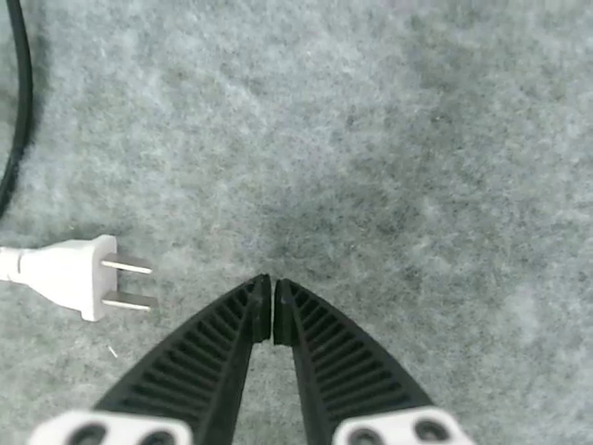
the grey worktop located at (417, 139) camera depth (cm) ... 13.7
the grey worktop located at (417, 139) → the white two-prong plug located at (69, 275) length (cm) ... 11.5
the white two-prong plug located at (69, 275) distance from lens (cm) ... 12.2
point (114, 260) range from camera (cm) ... 13.2
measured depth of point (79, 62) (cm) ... 12.7
